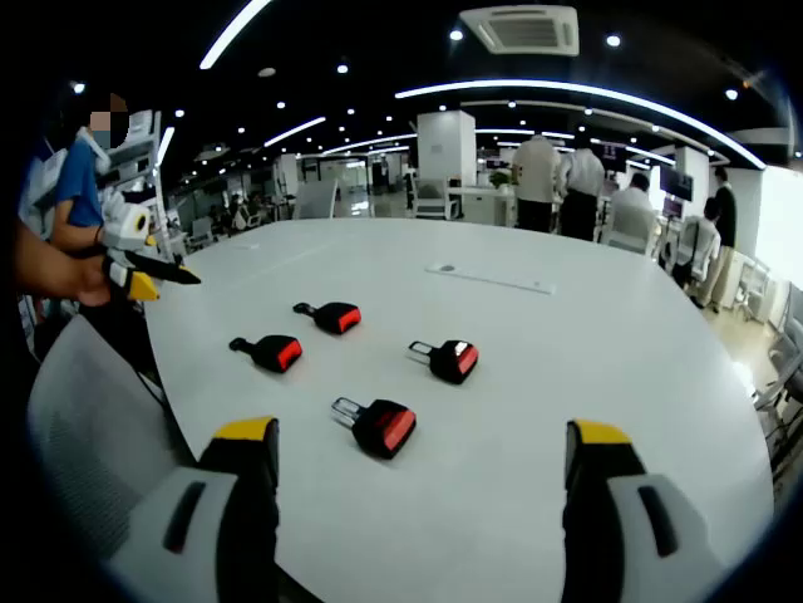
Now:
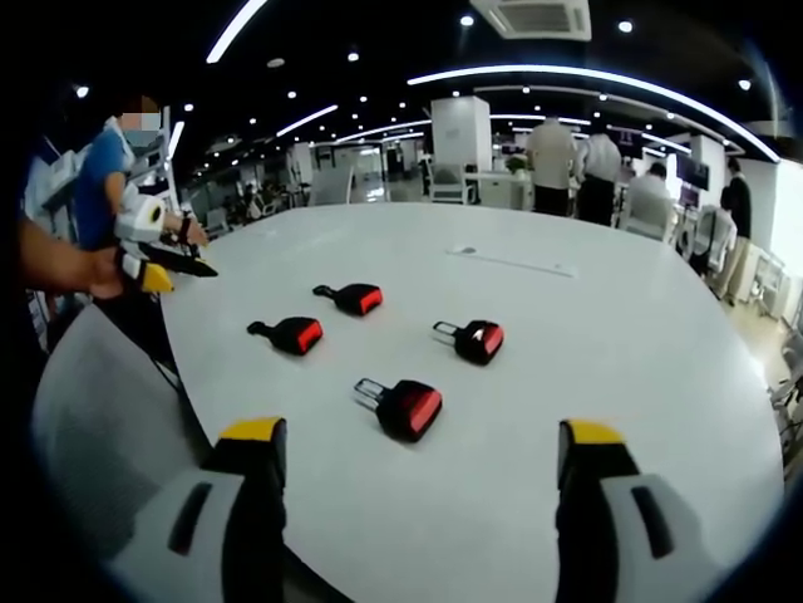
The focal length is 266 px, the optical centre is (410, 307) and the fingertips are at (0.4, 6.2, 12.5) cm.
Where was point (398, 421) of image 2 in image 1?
[373, 439]
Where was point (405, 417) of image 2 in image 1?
[380, 436]
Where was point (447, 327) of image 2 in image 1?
[422, 346]
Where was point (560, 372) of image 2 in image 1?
[536, 389]
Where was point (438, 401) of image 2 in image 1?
[412, 420]
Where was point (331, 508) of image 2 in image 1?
[311, 521]
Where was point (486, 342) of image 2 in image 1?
[460, 362]
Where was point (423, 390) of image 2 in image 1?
[397, 409]
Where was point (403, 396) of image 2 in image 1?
[378, 415]
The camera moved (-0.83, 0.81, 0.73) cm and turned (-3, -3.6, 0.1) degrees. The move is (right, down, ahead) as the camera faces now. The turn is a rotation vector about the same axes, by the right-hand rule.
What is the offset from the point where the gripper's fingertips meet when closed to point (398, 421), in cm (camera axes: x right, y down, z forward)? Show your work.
Same point in image 1: (373, 439)
Lens distortion: small
Without the rotation = (373, 439) rotated by (3, 3.6, -0.1) degrees = (391, 421)
Shift in x = 391 − 398 = -7 px, too small to triangulate
Depth ≈ 20.9 cm
Right of the camera ≈ -1.0 cm
Down from the camera ≈ 9.5 cm
Offset = (right, down, depth) − fingertips = (-1.0, 9.5, 20.9) − (0.4, 6.2, 12.5) = (-1.4, 3.3, 8.4) cm
If I closed now, would that point be between the fingertips? no
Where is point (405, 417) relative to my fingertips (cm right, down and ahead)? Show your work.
Same point in image 1: (380, 436)
Lens distortion: small
Without the rotation = (380, 436) rotated by (3, 3.6, -0.1) degrees = (398, 419)
Shift in x = 398 − 405 = -7 px, too small to triangulate
Depth ≈ 20.7 cm
Right of the camera ≈ -0.4 cm
Down from the camera ≈ 9.1 cm
Offset = (right, down, depth) − fingertips = (-0.4, 9.1, 20.7) − (0.4, 6.2, 12.5) = (-0.8, 2.9, 8.2) cm
If I closed now, would that point be between the fingertips? no
